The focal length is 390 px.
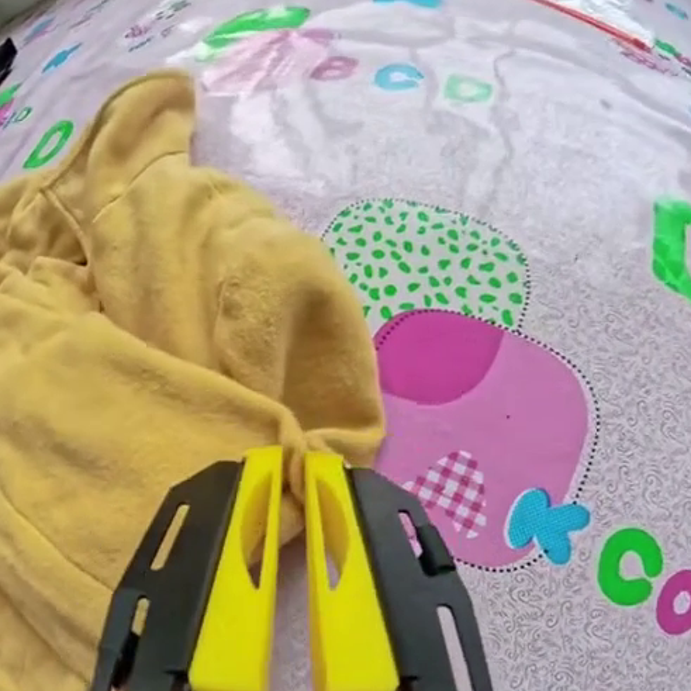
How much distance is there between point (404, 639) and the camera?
5.7 centimetres

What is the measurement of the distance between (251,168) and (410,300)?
192 millimetres

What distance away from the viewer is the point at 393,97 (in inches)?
13.39

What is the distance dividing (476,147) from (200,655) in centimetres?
35.7

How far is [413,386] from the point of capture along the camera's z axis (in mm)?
240

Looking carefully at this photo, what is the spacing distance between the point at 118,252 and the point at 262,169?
14.4 cm

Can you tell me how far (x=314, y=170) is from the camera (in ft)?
1.04

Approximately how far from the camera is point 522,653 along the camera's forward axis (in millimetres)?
170

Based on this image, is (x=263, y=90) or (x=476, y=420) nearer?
(x=476, y=420)

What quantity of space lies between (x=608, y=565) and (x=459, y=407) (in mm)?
133

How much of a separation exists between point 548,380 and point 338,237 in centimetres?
17.1

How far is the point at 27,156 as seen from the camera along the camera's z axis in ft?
1.54

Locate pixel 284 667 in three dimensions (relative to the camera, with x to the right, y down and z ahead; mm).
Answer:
(-32, 196, 185)

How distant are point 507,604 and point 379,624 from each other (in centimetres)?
17.8

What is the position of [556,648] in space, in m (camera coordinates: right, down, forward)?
(0.134, 0.164, 0.168)

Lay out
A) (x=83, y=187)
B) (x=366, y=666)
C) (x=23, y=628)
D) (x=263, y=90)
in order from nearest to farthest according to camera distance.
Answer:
(x=366, y=666) < (x=23, y=628) < (x=83, y=187) < (x=263, y=90)

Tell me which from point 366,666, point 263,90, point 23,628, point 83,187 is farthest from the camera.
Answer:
point 263,90

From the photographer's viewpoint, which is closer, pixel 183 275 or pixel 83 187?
pixel 183 275

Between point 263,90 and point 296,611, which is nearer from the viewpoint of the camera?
point 296,611

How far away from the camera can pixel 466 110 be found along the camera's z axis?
320mm

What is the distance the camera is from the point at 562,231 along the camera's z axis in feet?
0.86

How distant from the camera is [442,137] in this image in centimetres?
31.1

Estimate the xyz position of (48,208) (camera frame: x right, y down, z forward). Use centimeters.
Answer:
(-28.2, -15.4, 31.5)
